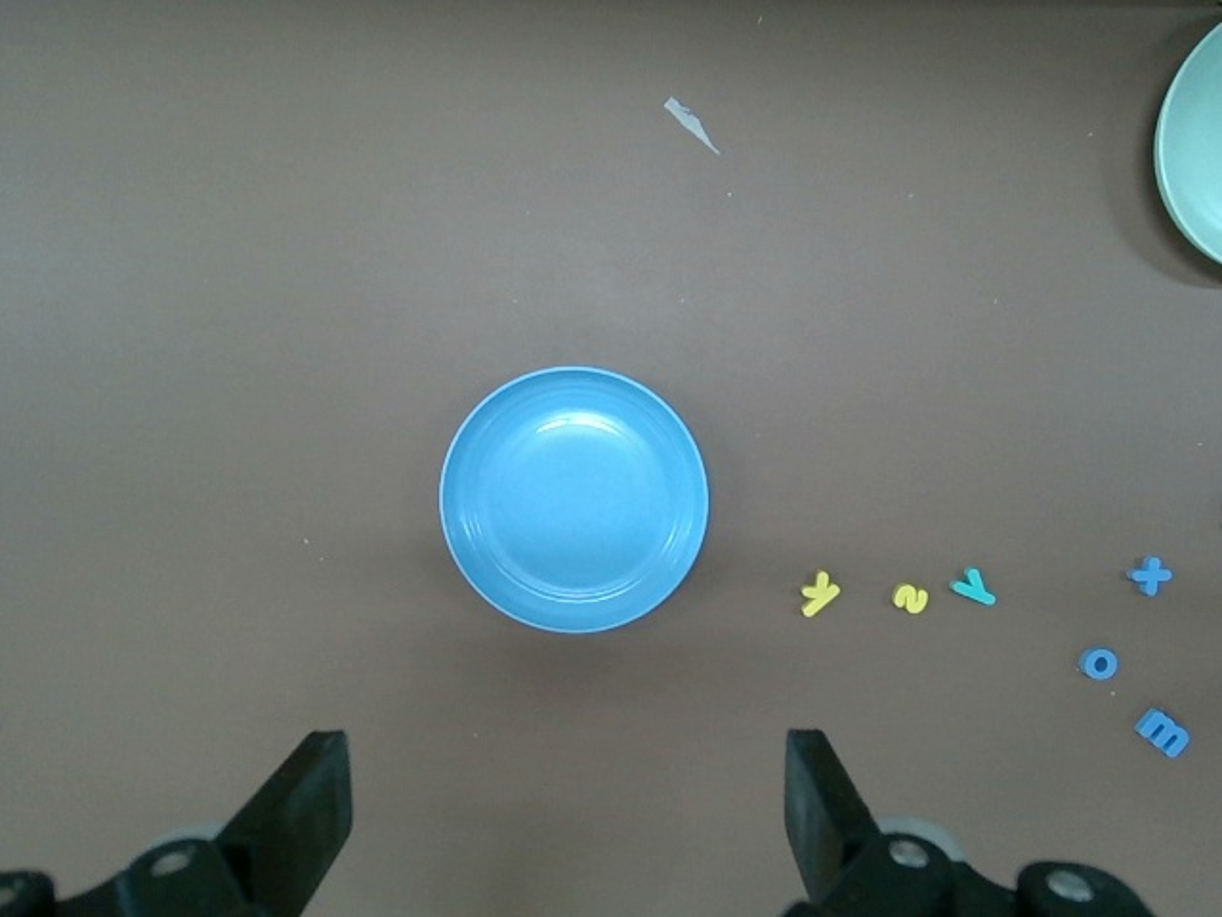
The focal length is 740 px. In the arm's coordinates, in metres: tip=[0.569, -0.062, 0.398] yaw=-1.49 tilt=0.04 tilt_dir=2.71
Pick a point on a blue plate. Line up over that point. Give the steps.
Blue plate: pixel (575, 486)
Where the gripper would land: (613, 485)
Gap right in the image ≈ -0.028 m
Gap up in the image ≈ 0.000 m
Image right, in the arm's axes = (cos(yaw), sin(yaw)) = (cos(-1.49), sin(-1.49)) = (0.081, -0.997)
Image up, in the arm's axes = (-sin(yaw), cos(yaw)) = (0.997, 0.081)
Move = gap right · image right + gap up · image up = -0.028 · (0.081, -0.997) + 0.000 · (0.997, 0.081) = (-0.002, 0.028) m
New position = tip + move = (0.569, -0.062) + (-0.002, 0.028) = (0.567, -0.034) m
Distance to move = √((-0.002)² + 0.028²) = 0.028 m
Already lined up (within 0.02 m)? 0.028 ≥ 0.02, so no
